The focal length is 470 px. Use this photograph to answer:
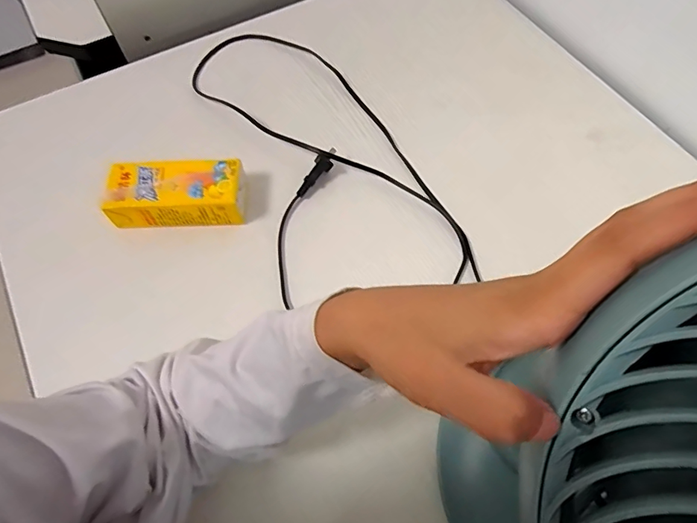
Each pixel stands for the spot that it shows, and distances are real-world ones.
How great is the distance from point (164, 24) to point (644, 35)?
0.686m

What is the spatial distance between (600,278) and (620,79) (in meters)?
0.720

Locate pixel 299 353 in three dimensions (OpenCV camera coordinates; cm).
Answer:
(-2.5, 4.7, 23.9)

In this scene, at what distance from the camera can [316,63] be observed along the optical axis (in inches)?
23.26

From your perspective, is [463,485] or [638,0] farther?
[638,0]

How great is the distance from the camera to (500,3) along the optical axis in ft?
1.867

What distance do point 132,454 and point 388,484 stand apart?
0.665 feet

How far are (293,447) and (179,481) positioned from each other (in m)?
0.108

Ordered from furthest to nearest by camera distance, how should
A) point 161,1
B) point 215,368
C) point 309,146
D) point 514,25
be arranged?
point 161,1, point 514,25, point 309,146, point 215,368

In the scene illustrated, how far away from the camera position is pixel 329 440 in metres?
0.388

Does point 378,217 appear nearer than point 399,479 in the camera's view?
No

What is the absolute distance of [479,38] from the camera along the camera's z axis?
1.863 feet

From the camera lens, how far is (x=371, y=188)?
51.3 centimetres

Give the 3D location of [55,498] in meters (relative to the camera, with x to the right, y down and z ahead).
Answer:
(-0.150, 0.121, 0.239)

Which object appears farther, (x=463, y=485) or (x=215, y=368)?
(x=463, y=485)

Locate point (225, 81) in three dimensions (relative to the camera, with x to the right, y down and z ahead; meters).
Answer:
(-0.154, -0.225, 0.585)

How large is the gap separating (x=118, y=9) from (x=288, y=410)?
0.590m

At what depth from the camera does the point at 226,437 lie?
0.975ft

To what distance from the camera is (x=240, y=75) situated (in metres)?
0.585

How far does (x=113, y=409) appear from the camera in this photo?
0.939ft

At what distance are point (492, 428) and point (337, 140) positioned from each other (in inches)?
17.13

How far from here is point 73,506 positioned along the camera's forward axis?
243 mm

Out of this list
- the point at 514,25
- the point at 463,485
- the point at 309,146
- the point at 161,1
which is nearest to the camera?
the point at 463,485
